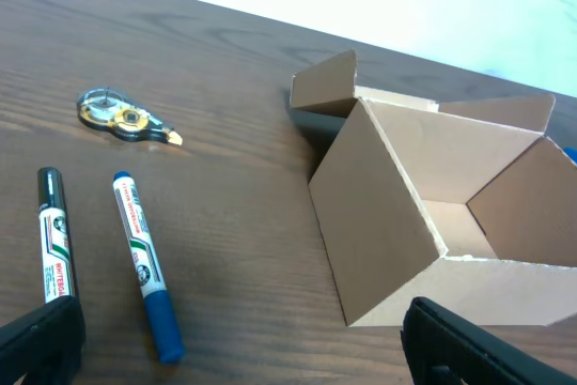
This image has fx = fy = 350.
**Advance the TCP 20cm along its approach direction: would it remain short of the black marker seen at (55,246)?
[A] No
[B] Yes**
A

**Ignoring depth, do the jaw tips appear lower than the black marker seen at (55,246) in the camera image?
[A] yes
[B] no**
A

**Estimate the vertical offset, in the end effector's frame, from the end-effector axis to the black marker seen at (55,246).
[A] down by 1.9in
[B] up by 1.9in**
A

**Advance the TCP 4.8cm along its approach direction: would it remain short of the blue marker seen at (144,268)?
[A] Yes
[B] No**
A

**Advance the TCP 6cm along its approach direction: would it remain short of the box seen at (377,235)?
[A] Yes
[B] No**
A

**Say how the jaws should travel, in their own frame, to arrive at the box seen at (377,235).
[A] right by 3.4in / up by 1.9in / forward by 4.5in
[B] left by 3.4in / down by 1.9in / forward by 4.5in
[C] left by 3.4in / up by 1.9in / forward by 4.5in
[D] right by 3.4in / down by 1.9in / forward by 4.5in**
D

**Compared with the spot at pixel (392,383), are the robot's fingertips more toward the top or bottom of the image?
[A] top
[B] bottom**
A

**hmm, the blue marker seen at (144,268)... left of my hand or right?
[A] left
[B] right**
A

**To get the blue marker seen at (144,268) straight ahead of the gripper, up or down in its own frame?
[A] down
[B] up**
A

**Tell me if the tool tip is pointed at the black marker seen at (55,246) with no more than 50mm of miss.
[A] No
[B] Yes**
A

